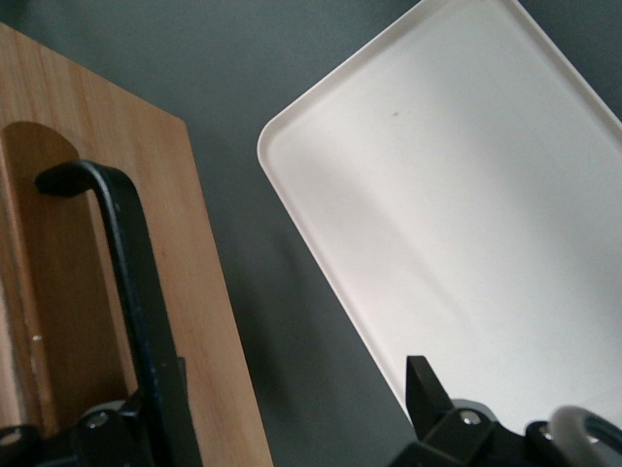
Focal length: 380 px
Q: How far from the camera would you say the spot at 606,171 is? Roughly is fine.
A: About 30 cm.
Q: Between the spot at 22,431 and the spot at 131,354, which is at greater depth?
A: The spot at 131,354.
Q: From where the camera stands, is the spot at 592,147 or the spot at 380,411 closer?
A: The spot at 592,147.
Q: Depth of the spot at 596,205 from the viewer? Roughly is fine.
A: About 30 cm.
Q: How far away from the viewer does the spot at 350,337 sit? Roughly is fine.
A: About 36 cm.
